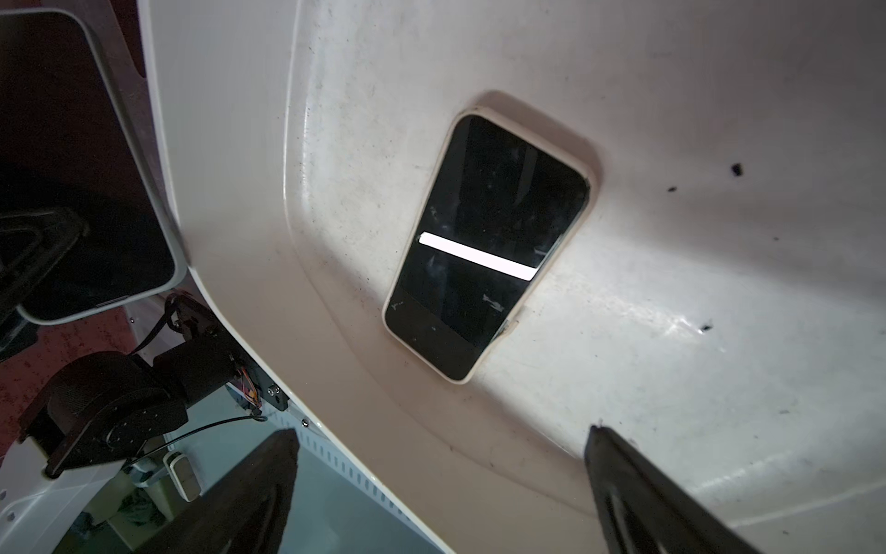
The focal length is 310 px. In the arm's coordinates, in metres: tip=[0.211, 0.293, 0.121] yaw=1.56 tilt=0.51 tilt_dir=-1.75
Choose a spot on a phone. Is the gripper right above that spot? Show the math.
Phone: pixel (509, 195)
Spot straight below the gripper: (525, 304)
Error right in the picture ≈ -0.014 m
Error up in the picture ≈ 0.058 m
Picture right, in the arm's axes = (cos(yaw), sin(yaw)) = (cos(1.56), sin(1.56)) = (0.011, 1.000)
Picture up, in the arm's axes = (-sin(yaw), cos(yaw)) = (-1.000, 0.011)
Move = error right · picture right + error up · picture up = -0.014 · (0.011, 1.000) + 0.058 · (-1.000, 0.011) = (-0.058, -0.013) m
Goal = tip + move = (0.211, 0.293) + (-0.058, -0.013) = (0.153, 0.280) m
Length of the move = √((-0.058)² + (-0.013)²) = 0.059 m
Lined up (within 0.02 m)? 0.059 ≥ 0.02, so no
